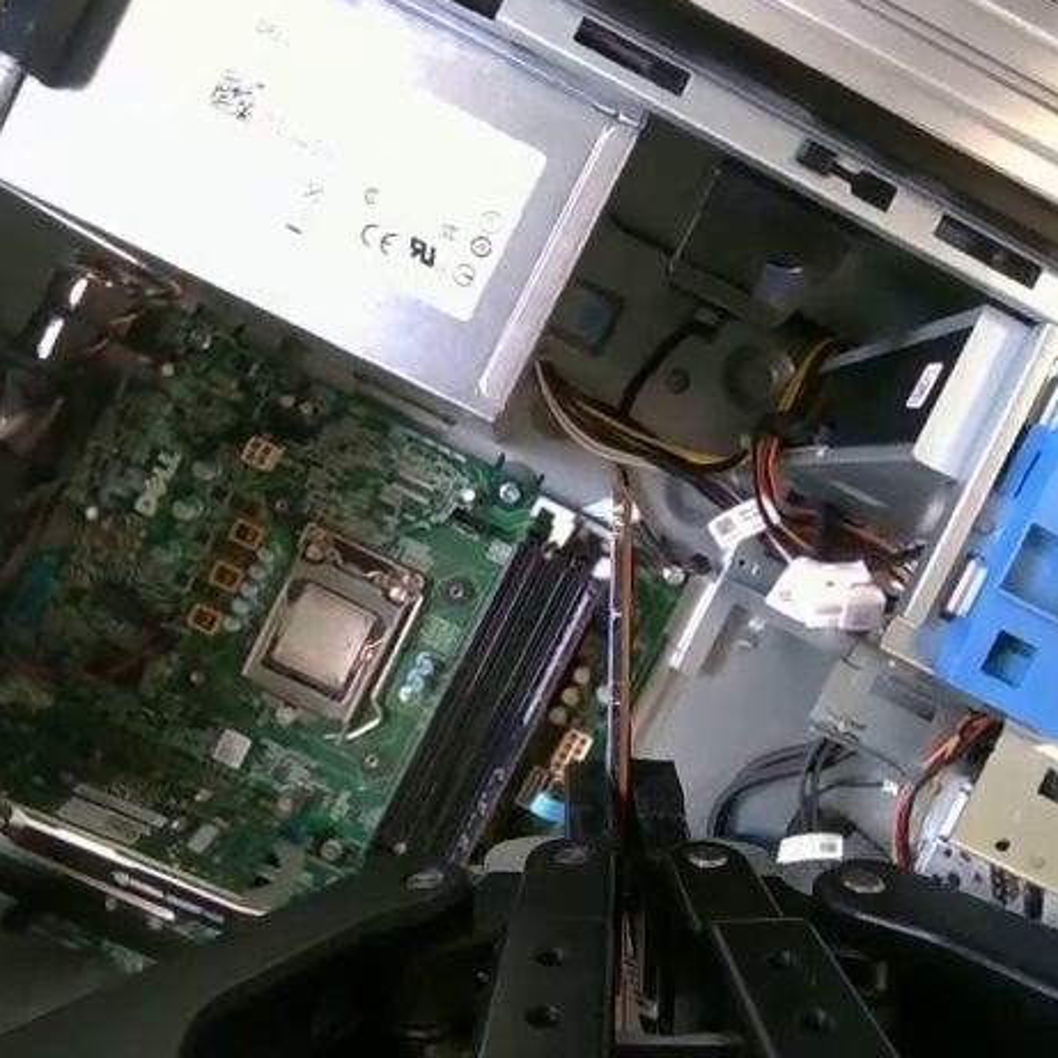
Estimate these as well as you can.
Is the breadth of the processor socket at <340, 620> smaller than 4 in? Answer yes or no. Yes
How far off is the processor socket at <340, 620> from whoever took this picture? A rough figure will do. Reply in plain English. Estimated at 14 in.
